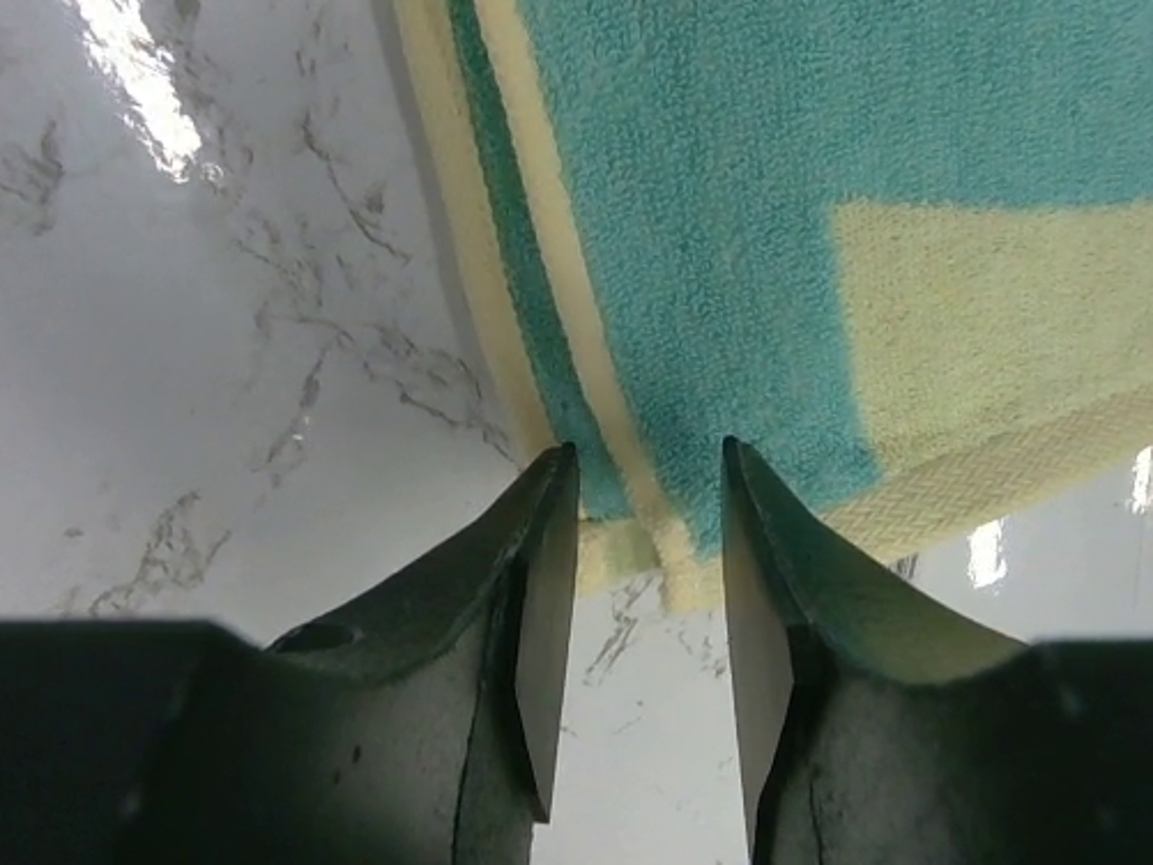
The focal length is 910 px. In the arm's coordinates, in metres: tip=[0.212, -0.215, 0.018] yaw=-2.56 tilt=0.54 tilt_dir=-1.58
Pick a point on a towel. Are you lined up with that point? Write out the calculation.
Towel: pixel (873, 54)
Spot straight below the gripper: (641, 461)
Offset right in the image ≈ 0.037 m
Offset up in the image ≈ 0.064 m
Image right, in the arm's axes = (cos(yaw), sin(yaw)) = (cos(-2.56), sin(-2.56)) = (-0.836, -0.549)
Image up, in the arm's axes = (-sin(yaw), cos(yaw)) = (0.549, -0.836)
Move = offset right × image right + offset up × image up = 0.037 × (-0.836, -0.549) + 0.064 × (0.549, -0.836) = (0.004, -0.074) m
Target = tip + move = (0.212, -0.215) + (0.004, -0.074) = (0.216, -0.289) m
Length of the move = √(0.004² + (-0.074)²) = 0.074 m
Lined up (within 0.02 m)? 0.074 ≥ 0.02, so no
